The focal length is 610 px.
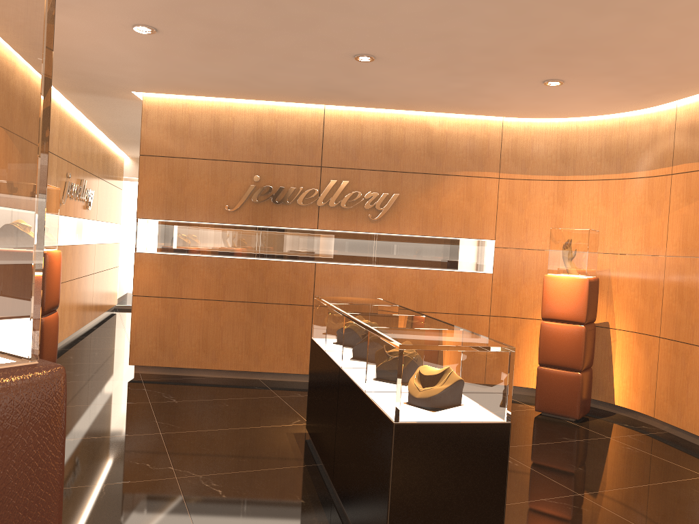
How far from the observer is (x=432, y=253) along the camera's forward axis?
7.29m

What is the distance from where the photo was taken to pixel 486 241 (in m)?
7.31

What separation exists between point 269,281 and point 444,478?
15.1 ft

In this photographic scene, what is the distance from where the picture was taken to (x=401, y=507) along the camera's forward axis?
2.88m

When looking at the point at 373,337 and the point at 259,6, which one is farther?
the point at 259,6

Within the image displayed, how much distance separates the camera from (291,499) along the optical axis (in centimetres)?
396

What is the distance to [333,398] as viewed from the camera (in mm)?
4233

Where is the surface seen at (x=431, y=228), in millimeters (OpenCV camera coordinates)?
(989, -406, 7277)

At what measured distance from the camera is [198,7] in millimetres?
4331

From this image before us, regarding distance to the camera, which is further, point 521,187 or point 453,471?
point 521,187

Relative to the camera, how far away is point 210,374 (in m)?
7.29

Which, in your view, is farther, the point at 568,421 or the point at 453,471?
the point at 568,421

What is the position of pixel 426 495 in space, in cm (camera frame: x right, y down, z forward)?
(37, 112, 291)

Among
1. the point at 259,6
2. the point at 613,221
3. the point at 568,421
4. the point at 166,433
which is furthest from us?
the point at 613,221

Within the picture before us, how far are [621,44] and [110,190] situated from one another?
9718mm

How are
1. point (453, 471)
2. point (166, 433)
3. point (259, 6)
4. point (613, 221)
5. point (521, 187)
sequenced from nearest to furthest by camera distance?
point (453, 471) < point (259, 6) < point (166, 433) < point (613, 221) < point (521, 187)

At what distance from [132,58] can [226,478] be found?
390 cm

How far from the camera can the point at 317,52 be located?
5168 mm

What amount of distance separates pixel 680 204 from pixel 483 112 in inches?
90.8

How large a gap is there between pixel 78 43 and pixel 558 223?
5.38 meters

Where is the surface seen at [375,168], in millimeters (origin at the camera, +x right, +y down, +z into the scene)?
(314, -1122, 7235)

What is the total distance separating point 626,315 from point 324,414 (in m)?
3.87

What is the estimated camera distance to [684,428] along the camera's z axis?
5810 millimetres
